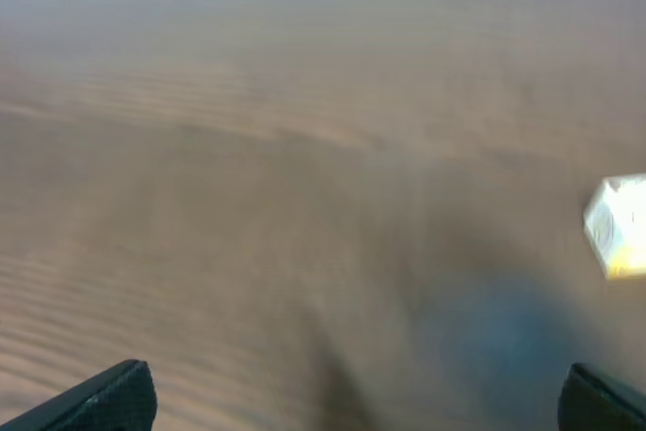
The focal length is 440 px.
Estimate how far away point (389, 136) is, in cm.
28.8
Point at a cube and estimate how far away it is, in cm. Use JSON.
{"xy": [638, 216], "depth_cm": 19.8}
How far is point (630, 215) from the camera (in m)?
0.20
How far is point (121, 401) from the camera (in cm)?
8.4
